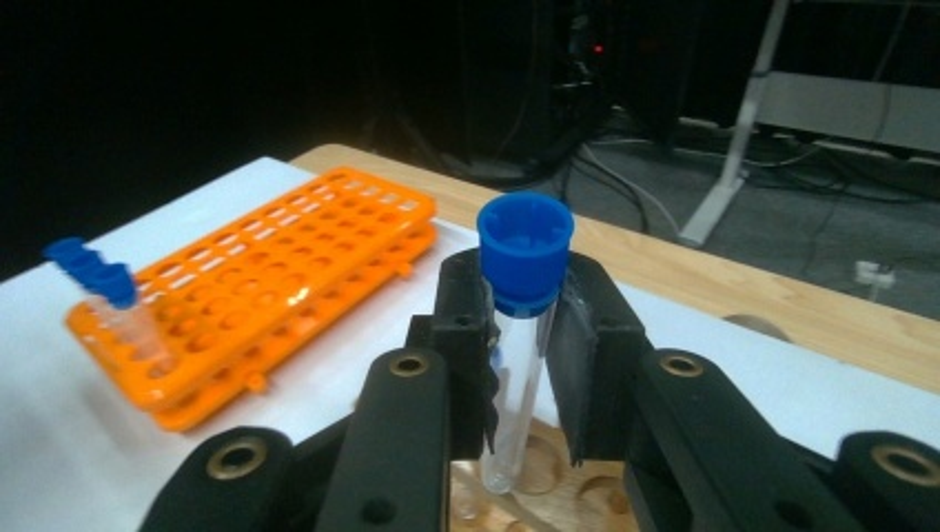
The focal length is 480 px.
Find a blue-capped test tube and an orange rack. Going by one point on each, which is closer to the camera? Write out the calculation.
Blue-capped test tube: pixel (524, 220), depth: about 8.3 cm
Orange rack: pixel (256, 287), depth: about 32.0 cm
Compare the depths: 8.3 < 32.0
Answer: blue-capped test tube
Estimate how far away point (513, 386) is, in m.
0.10
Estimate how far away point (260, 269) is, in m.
0.34
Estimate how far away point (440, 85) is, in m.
1.49
